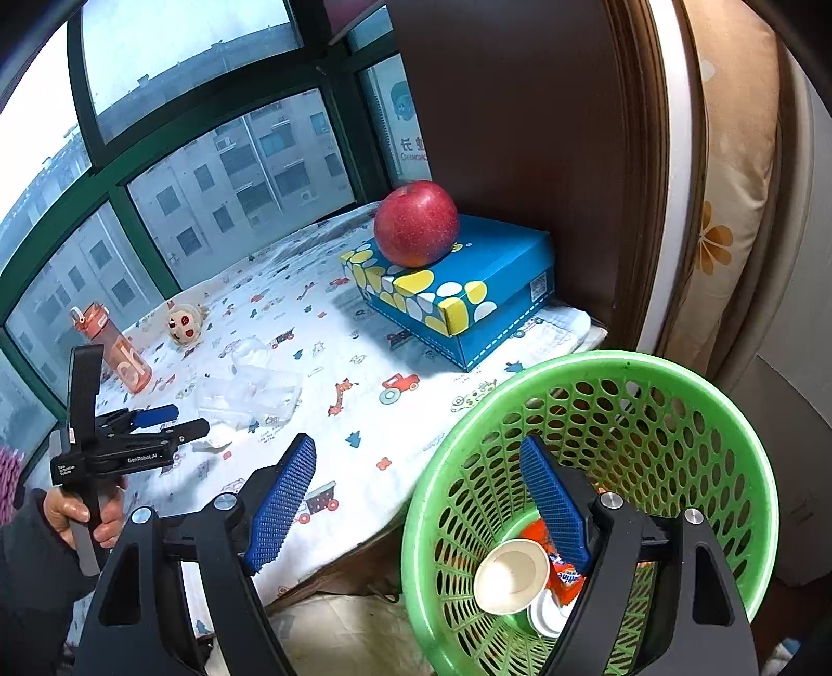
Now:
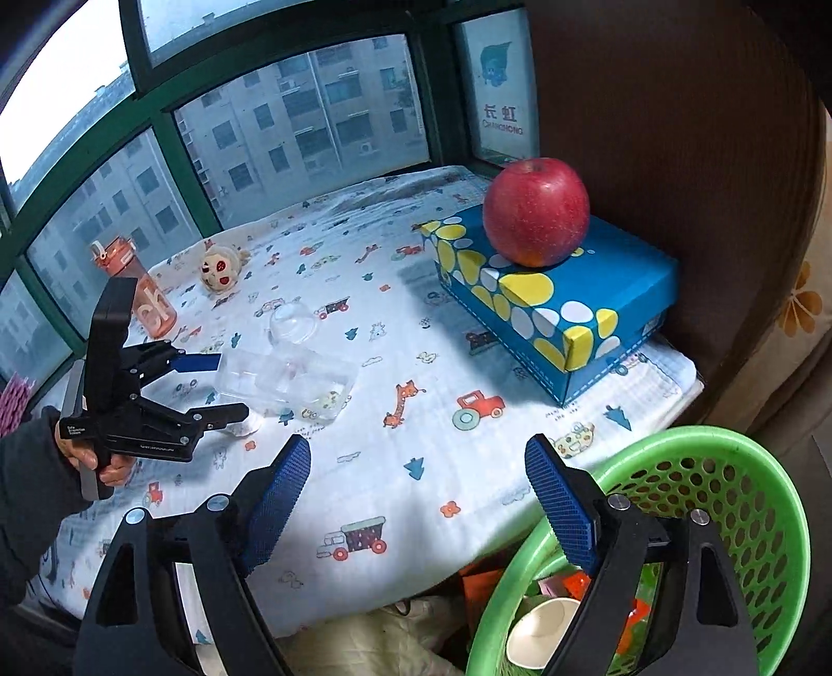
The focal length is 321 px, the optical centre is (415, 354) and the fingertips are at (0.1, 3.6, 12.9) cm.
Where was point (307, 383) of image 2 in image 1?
[266, 396]
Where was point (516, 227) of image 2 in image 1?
[395, 239]
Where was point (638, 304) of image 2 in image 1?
[507, 273]
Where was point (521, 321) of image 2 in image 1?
[412, 308]
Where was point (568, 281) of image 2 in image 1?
[445, 269]
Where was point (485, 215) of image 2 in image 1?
[376, 236]
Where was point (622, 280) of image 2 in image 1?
[490, 257]
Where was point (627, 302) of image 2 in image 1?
[494, 273]
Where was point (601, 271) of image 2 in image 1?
[474, 255]
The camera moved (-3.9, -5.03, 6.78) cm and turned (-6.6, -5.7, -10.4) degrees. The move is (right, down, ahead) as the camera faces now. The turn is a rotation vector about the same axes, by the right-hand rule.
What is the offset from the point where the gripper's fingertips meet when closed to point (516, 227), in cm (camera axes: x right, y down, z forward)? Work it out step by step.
In image 1: (395, 239)
Lens distortion: too large to triangulate
Depth: about 20.5 cm
Right of the camera: about 7.1 cm
Down from the camera: about -8.9 cm
From the fingertips = (right, down, depth) - fingertips = (7.1, -8.9, 20.5) - (0.1, 3.6, 12.9) = (7.0, -12.5, 7.6) cm
Is that point where the fingertips would close? no
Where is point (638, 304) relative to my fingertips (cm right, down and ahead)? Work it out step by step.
In image 1: (507, 273)
Lens distortion: too large to triangulate
Depth: about 19.3 cm
Right of the camera: about 16.5 cm
Down from the camera: about -3.7 cm
From the fingertips = (right, down, depth) - fingertips = (16.5, -3.7, 19.3) - (0.1, 3.6, 12.9) = (16.4, -7.3, 6.4) cm
Is that point where the fingertips would close? no
